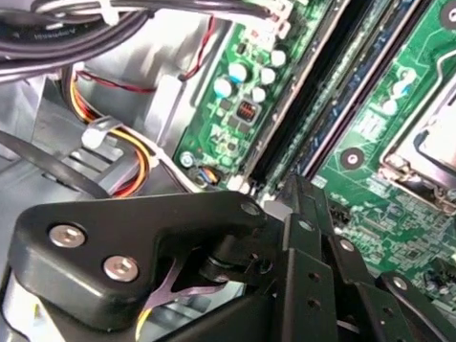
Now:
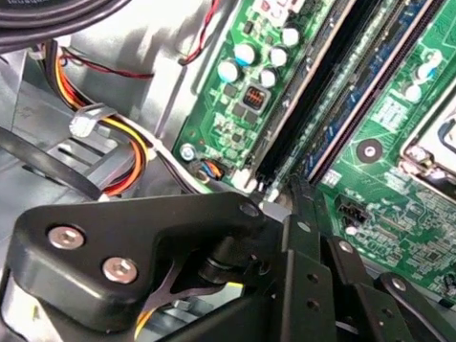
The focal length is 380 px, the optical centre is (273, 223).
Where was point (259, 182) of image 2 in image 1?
[251, 187]
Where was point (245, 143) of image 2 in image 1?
[239, 151]
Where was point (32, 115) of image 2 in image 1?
[47, 127]
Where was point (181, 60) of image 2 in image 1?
[180, 76]
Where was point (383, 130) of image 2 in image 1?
[364, 140]
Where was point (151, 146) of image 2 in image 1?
[154, 154]
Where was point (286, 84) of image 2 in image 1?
[275, 99]
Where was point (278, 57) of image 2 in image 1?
[268, 75]
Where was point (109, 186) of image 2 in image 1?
[117, 191]
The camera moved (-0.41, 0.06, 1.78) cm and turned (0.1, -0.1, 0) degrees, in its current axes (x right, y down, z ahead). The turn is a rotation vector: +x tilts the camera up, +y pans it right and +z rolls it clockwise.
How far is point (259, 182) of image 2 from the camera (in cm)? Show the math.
In image 1: (251, 187)
Lens distortion: small
Corrected for the turn = (251, 187) rotated by (-0.1, 0.1, 0) degrees = (252, 188)
Shift in x = 252 - 259 = -7 px, too small to triangulate
Depth by eye ≈ 17.1 cm
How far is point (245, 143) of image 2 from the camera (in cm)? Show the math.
In image 1: (239, 151)
Lens distortion: small
Corrected for the turn = (239, 151) rotated by (-0.1, 0.1, 0) degrees = (240, 152)
Shift in y = 152 - 143 = 9 px, too small to triangulate
Depth by eye ≈ 17.7 cm
